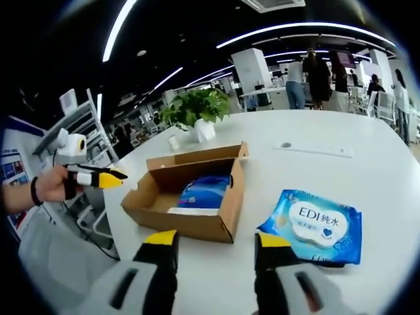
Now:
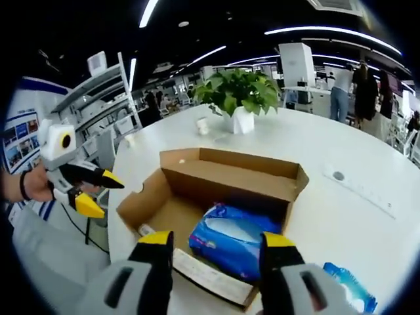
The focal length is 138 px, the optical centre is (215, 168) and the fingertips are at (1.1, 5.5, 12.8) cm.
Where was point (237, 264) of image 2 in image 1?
[212, 205]
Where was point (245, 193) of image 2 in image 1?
[207, 166]
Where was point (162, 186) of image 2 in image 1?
[152, 184]
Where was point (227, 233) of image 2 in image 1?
[200, 188]
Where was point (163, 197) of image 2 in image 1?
[154, 194]
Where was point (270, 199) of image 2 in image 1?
[221, 161]
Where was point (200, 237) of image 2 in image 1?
[184, 199]
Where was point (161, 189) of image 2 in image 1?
[151, 188]
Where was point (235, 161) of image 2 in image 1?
[201, 156]
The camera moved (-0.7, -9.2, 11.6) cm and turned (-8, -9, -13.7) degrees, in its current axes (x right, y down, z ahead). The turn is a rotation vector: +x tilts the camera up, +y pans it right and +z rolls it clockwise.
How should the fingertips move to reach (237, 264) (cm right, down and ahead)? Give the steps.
Match in image 1: (212, 205)
Lens distortion: too large to triangulate
Depth ~ 15.2 cm
Right of the camera ~ 2.9 cm
Down from the camera ~ 12.8 cm
Offset = (right, down, depth) - fingertips = (2.9, 12.8, 15.2) - (1.1, 5.5, 12.8) = (1.8, 7.3, 2.4) cm
Between the fingers? no
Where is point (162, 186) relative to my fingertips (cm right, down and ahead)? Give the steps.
Match in image 1: (152, 184)
Lens distortion: small
With the camera's turn undone = (152, 184) rotated by (8, 9, 13.7) degrees = (177, 152)
Parallax in y = 152 - 186 = -34 px
Pixels from centre = 152 - 168 = -16 px
Depth = (focal length * move down - pixels from centre * move ahead) / parallax = (138 * (-9.2) - (-16) * 11.6) / (-34) = (-1269.6 - (-185.6)) / (-34) = -1084 / (-34) = 31.9 cm
Right of the camera ~ -12.9 cm
Down from the camera ~ 4.3 cm
Offset = (right, down, depth) - fingertips = (-12.9, 4.3, 31.9) - (1.1, 5.5, 12.8) = (-14.0, -1.2, 19.1) cm
Between the fingers? no
